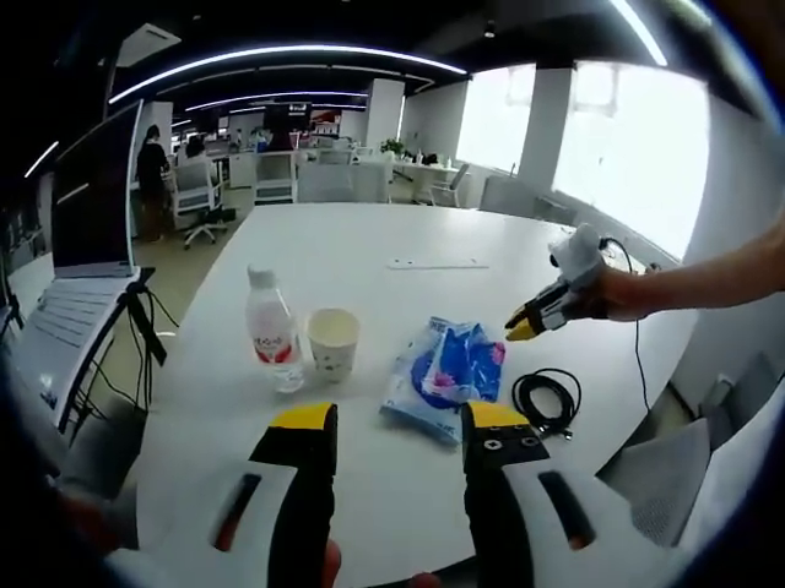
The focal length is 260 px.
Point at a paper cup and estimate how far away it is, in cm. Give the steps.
Position in the image: (334, 327)
Opposite edges: (310, 346), (356, 346)
Size in the image = 356 - 310 = 46 px
True size ≈ 5.4 cm
Depth = focal length * true size / size in the image = 260 * 5.4 / 46 = 30.5 cm
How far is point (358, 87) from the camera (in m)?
5.100
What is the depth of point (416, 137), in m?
5.794
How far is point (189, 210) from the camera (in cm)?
195.2
